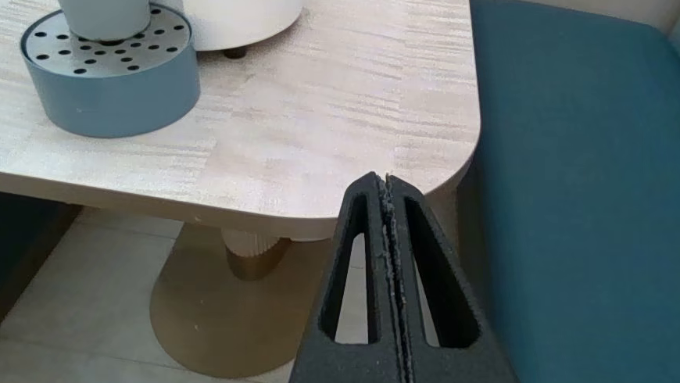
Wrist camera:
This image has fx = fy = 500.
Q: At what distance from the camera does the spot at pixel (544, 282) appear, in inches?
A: 25.9 in
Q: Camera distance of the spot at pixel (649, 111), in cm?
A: 97.1 cm
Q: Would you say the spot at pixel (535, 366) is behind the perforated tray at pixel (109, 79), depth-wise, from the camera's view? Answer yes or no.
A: yes
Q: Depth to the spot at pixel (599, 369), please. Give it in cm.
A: 57.6 cm
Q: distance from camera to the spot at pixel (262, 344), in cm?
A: 100.8 cm
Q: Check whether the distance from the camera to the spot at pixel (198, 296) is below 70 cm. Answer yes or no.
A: no
